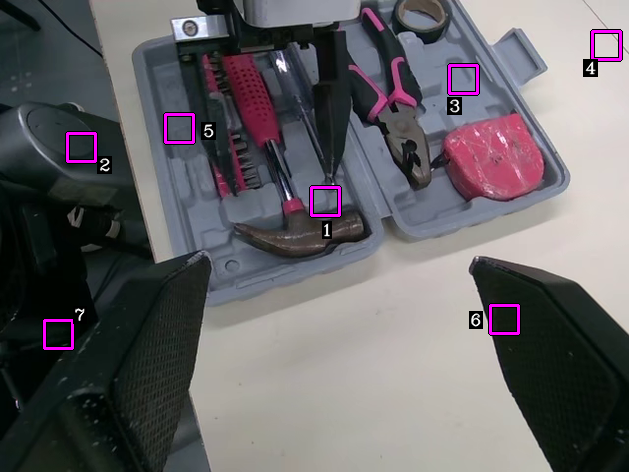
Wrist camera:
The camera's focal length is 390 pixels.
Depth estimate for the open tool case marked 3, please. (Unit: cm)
27.4 cm

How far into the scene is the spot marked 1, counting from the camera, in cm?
23.5 cm

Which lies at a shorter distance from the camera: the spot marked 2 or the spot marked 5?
the spot marked 5

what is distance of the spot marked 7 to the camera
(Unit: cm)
26.7 cm

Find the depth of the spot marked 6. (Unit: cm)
8.8 cm

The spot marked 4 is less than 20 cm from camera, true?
nope

